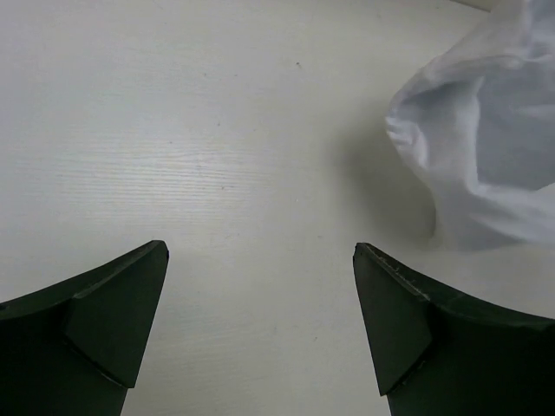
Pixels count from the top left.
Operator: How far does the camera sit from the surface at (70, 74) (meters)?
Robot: Around 0.333 meters
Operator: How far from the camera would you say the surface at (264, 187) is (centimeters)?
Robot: Around 39.4 centimeters
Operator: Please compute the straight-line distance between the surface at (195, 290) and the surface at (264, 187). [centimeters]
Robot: Around 13.7 centimeters
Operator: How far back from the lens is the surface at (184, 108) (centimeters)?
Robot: Around 37.1 centimeters
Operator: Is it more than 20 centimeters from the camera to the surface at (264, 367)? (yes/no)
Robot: Yes
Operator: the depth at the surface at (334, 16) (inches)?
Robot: Around 18.3 inches
